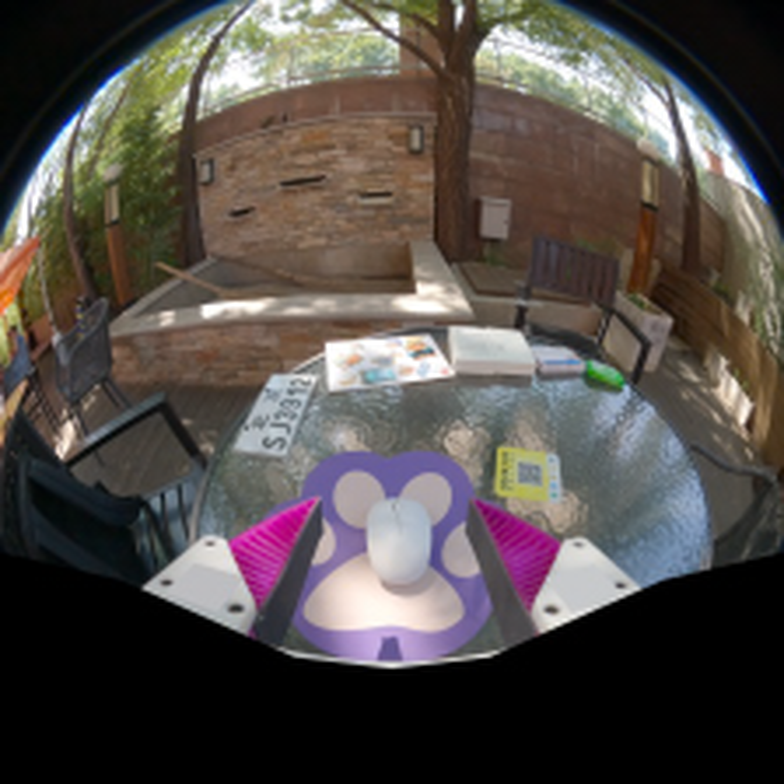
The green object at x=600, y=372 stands 22 millimetres high.
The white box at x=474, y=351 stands 29 millimetres high.
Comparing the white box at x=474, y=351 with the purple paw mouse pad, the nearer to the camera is the purple paw mouse pad.
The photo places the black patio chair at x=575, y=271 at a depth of 1185 millimetres.
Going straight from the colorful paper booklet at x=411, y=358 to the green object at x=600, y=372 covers 375 millimetres.
